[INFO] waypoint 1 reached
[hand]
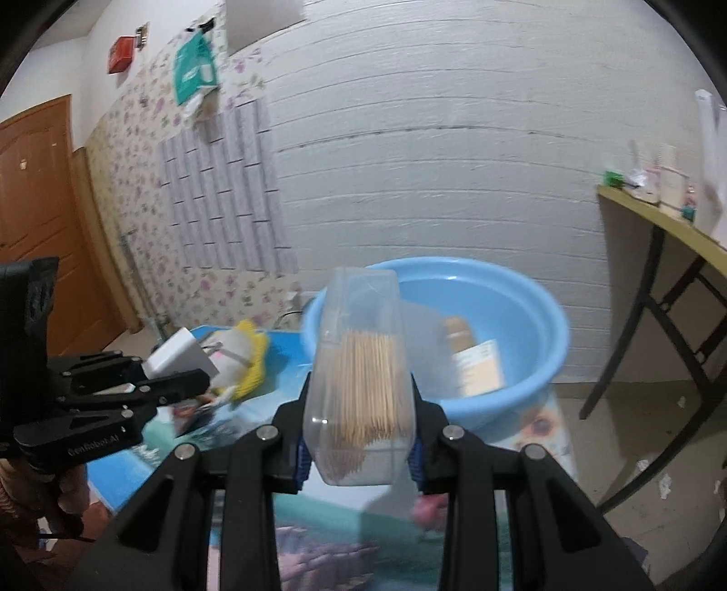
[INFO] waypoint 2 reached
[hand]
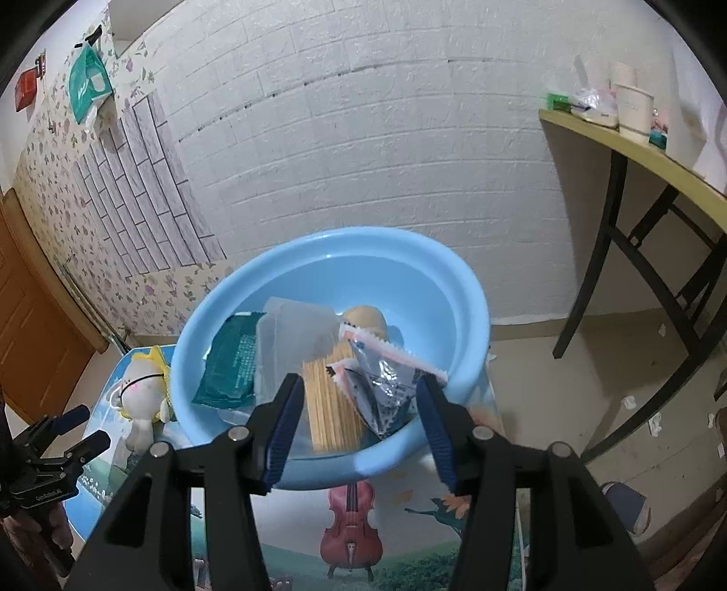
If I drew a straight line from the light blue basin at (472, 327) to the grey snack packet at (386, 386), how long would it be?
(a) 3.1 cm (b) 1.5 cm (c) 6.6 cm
c
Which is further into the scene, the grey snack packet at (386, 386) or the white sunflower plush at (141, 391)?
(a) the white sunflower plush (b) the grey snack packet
a
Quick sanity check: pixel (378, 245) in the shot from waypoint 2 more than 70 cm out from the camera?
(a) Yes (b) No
b
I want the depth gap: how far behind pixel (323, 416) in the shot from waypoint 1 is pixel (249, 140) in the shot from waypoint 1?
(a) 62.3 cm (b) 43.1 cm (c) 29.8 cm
a
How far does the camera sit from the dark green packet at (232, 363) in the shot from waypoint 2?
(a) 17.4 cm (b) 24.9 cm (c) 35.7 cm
a
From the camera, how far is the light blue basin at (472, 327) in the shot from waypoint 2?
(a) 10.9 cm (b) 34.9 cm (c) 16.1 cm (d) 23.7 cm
c
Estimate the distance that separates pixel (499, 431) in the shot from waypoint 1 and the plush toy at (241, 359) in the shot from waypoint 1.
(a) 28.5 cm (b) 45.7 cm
a
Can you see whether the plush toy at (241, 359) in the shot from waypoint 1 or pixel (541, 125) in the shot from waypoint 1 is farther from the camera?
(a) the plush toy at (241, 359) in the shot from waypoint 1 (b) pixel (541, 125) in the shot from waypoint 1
b
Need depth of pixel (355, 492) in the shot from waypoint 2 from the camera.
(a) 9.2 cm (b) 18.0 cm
b
